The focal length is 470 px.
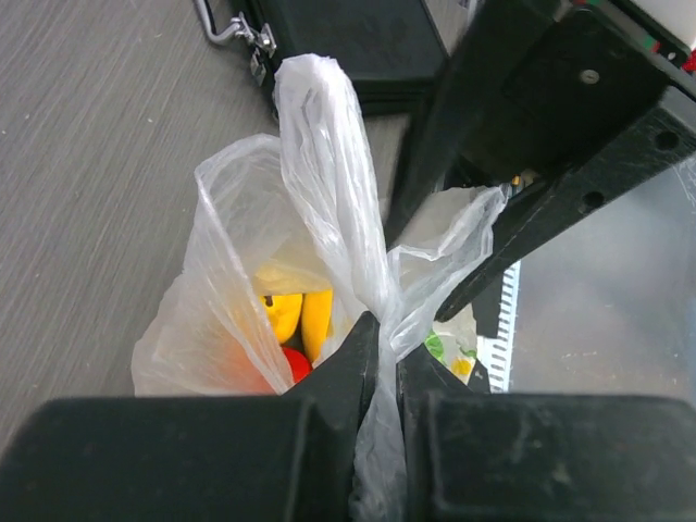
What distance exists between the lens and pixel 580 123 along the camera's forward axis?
16.5cm

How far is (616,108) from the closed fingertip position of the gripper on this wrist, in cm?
10.9

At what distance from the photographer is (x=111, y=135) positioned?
430 millimetres

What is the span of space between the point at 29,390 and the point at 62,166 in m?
0.179

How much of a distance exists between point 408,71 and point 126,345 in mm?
367

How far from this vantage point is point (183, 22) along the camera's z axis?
49.0cm

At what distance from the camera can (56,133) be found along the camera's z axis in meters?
0.414

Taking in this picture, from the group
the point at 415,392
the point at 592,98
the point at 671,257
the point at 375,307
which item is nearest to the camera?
the point at 415,392

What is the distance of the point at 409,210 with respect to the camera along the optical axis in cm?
18.4

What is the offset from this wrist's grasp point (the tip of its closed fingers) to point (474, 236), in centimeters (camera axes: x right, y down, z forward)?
(4.0, -2.8, 3.3)

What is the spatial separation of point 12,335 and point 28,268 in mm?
51

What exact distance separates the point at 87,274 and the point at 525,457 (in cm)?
42.0

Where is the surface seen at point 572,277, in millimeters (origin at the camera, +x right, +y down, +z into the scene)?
(286, 22, 574)

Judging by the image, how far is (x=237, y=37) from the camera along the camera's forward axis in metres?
0.479

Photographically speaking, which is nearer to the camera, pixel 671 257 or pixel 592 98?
pixel 592 98

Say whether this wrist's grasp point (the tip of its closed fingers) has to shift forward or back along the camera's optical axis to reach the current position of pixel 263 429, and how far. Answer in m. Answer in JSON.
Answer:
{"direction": "back", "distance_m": 0.116}

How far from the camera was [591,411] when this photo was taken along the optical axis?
0.032 meters

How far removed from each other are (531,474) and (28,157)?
46.9cm

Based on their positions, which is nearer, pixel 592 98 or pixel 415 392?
pixel 415 392

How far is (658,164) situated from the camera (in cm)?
14.8

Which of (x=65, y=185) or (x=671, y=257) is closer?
(x=65, y=185)

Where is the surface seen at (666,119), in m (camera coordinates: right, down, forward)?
(0.100, -0.045, 0.138)

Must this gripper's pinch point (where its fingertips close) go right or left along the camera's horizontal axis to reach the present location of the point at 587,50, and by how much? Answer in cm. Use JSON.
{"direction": "right", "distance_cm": 6.7}

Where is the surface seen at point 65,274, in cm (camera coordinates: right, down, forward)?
(-21.8, 1.1, 38.5)

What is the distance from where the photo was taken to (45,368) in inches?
14.25

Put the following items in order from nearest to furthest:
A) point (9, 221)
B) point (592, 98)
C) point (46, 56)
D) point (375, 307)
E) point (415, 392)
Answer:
1. point (415, 392)
2. point (375, 307)
3. point (592, 98)
4. point (9, 221)
5. point (46, 56)

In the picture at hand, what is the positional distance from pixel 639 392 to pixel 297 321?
1.477ft
